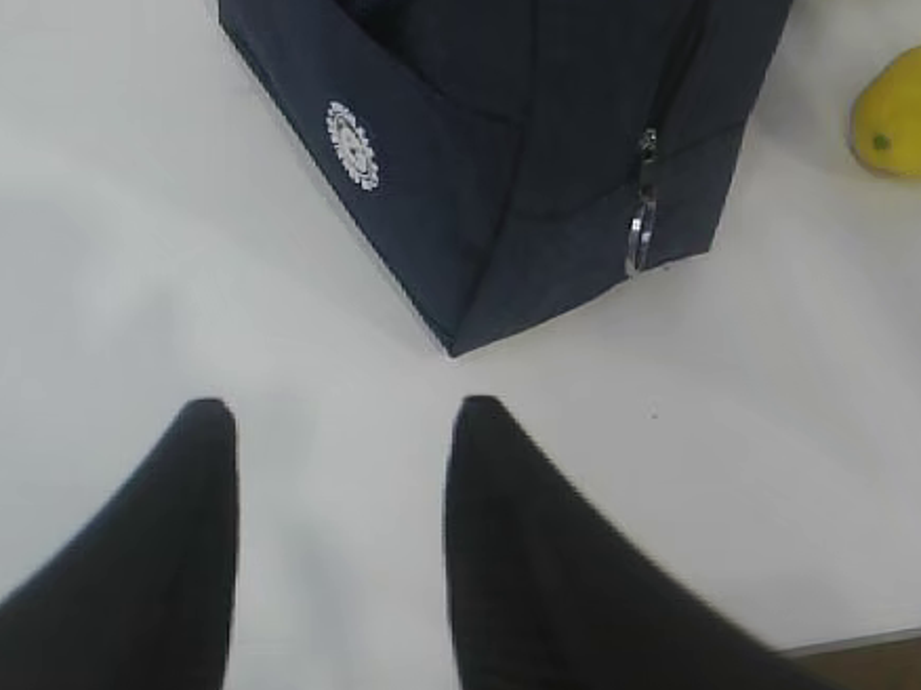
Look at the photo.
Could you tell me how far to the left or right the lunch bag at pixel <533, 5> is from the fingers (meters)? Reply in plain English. The lateral move that lines the hand up with the lunch bag at pixel <533, 5> is 0.053 m right.
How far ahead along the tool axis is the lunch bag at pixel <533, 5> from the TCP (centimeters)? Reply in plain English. The lunch bag at pixel <533, 5> lies ahead of the gripper tips, along the gripper axis, by 17.5 cm.
